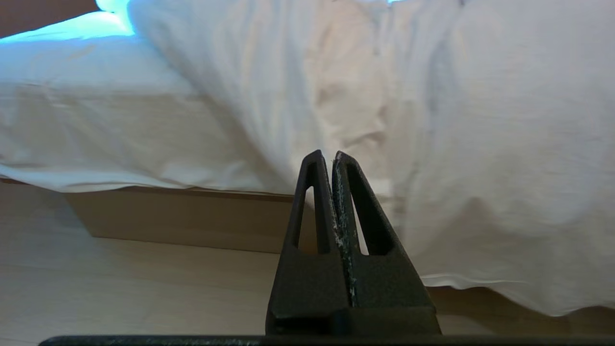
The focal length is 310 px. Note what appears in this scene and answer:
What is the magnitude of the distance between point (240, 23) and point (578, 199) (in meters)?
0.58

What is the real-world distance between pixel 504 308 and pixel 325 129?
72.0cm

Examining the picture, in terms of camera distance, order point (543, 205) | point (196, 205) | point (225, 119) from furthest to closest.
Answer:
1. point (196, 205)
2. point (225, 119)
3. point (543, 205)

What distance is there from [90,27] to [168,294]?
2.613 ft

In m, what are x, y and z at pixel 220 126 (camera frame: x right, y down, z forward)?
(-0.177, -0.095, 0.619)

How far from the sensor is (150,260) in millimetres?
931

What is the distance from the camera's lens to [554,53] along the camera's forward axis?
0.44m

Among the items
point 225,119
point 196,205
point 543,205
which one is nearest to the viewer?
point 543,205

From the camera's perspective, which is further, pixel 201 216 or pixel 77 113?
pixel 201 216

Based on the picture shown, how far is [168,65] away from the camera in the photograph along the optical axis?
2.049 ft

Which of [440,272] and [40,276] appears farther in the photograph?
[40,276]

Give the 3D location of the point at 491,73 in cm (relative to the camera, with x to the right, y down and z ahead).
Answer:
(26.2, -14.5, 44.4)

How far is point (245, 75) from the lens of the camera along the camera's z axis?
482mm

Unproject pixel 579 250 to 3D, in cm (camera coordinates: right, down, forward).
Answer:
(38.5, 10.9, 43.8)

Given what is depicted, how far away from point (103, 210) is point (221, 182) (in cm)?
48.8

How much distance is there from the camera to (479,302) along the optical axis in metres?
0.80

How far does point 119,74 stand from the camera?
627 mm

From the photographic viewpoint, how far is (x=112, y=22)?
92.9 cm

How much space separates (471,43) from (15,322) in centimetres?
120.7

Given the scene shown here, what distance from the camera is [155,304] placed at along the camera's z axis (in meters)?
0.82

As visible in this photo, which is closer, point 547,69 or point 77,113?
point 547,69

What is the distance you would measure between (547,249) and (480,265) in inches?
4.00

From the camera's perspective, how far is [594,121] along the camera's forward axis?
16.20 inches
